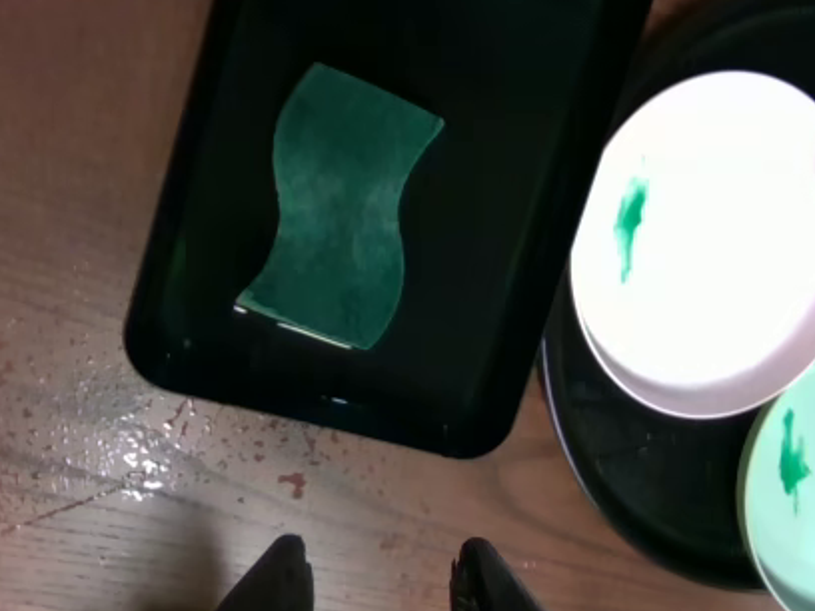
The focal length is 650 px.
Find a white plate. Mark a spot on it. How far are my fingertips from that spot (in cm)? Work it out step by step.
Where the fingertips would meet: at (376, 572), depth ≈ 9.5 cm
White plate: at (722, 234), depth ≈ 36.3 cm
Ahead = object depth − fingertip depth = 36.3 − 9.5 = 26.8 cm
Right of the fingertips ≈ 19.2 cm
Down from the fingertips ≈ -9.5 cm
Distance = √(ahead² + right² + down²) = √(26.8² + 19.2² + (-9.5)²) = 34.3 cm
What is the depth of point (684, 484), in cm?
38.8
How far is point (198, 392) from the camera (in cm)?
29.6
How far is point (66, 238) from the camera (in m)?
0.30
